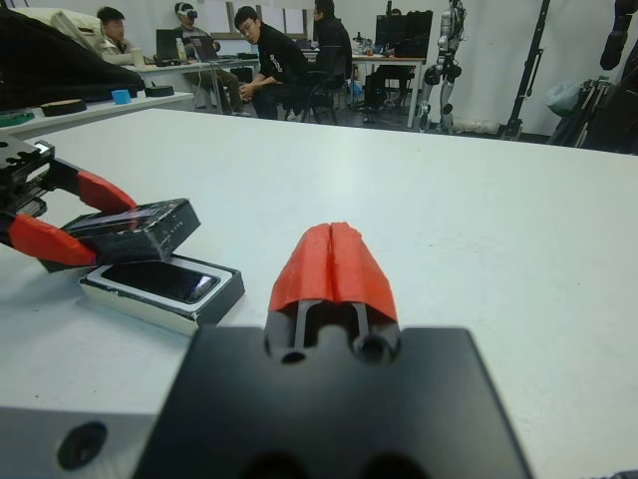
What's the depth to the surface at 586,97?
A: 195 centimetres
B: 92 centimetres
A: 195 centimetres
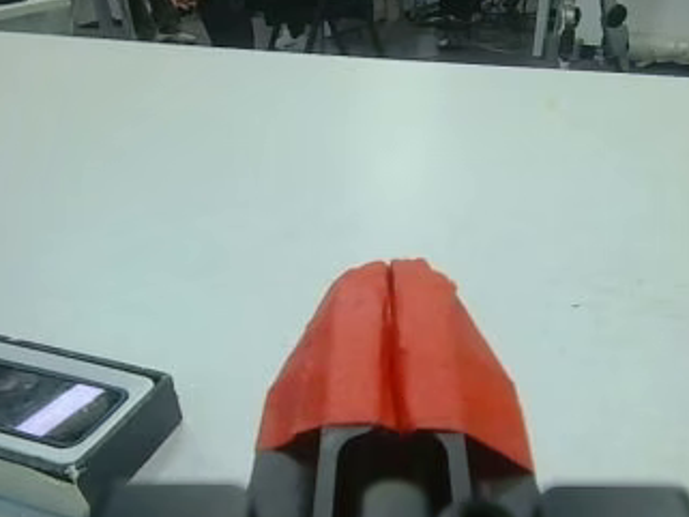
What's the depth to the surface at 22,13?
A: 28 centimetres
B: 54 centimetres
C: 105 centimetres
C: 105 centimetres
